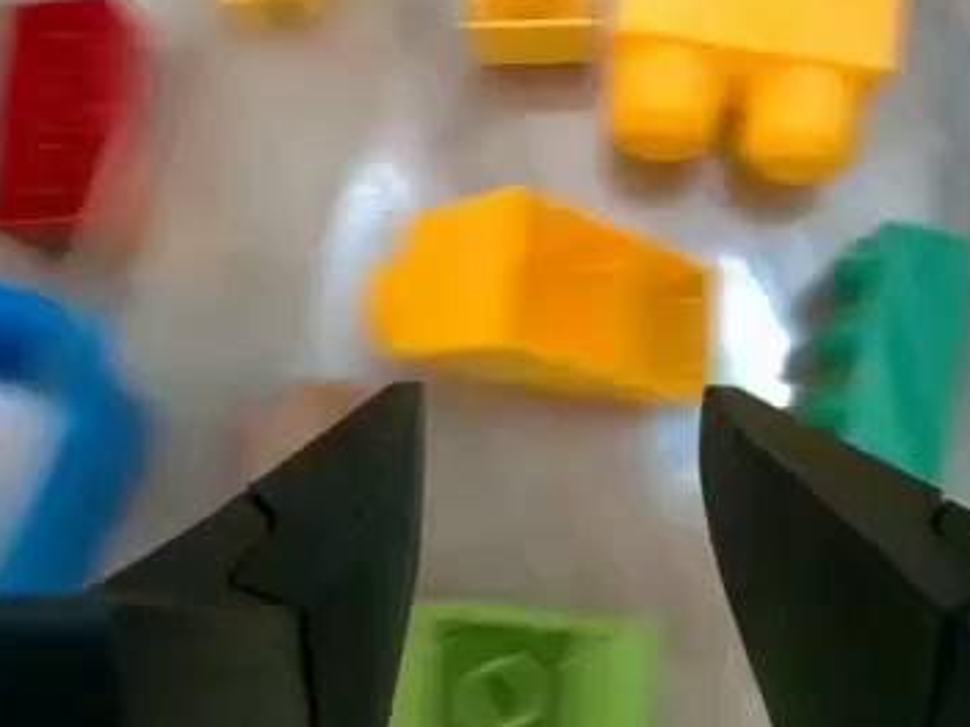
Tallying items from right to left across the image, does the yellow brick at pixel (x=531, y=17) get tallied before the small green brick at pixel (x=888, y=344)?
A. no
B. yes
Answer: A
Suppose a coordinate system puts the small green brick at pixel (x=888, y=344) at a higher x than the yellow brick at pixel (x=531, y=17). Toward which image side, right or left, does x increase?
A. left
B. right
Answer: B
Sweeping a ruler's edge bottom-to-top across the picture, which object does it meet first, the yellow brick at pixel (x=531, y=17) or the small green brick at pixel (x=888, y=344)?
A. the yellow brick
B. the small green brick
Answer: B
